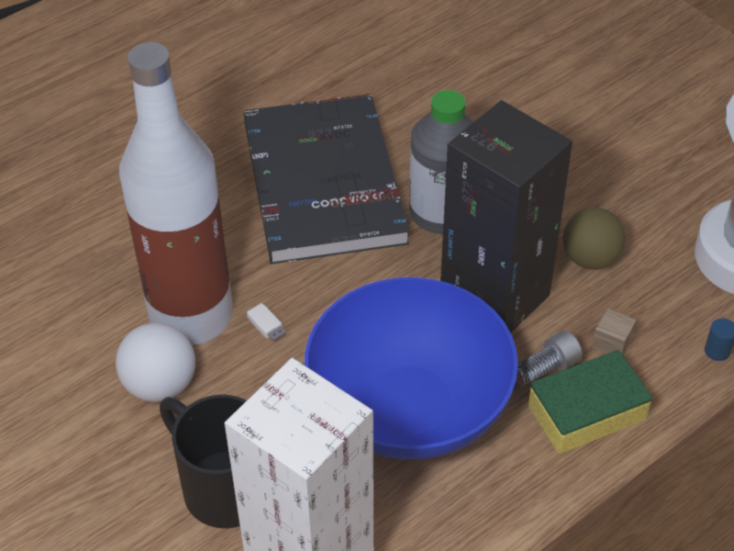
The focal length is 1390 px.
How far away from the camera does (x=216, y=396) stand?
1093 mm

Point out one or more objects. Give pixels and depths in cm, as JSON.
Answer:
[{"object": "cylinder", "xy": [720, 340], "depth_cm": 119.2}, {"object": "plug", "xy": [266, 322], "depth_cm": 123.2}]

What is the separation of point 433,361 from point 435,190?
6.44 inches

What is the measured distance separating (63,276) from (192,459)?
0.252 m

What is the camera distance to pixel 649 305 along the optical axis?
1.254 m

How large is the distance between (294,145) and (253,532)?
47.5 cm

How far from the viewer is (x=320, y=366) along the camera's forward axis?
1169mm

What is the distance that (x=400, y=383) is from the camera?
1195 millimetres

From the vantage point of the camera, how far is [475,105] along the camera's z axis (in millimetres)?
1425

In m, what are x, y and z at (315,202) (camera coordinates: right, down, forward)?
(-0.049, -0.069, 1.314)

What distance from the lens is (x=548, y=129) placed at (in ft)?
3.674

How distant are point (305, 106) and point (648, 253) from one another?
37.3cm

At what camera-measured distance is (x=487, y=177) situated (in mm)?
1100

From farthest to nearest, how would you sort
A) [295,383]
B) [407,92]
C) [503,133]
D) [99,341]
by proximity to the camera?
1. [407,92]
2. [99,341]
3. [503,133]
4. [295,383]

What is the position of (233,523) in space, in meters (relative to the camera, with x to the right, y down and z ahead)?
(-0.106, 0.197, 1.105)

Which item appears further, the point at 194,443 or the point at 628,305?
the point at 628,305

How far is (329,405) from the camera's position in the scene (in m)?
0.921

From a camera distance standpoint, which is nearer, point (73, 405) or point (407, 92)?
point (73, 405)
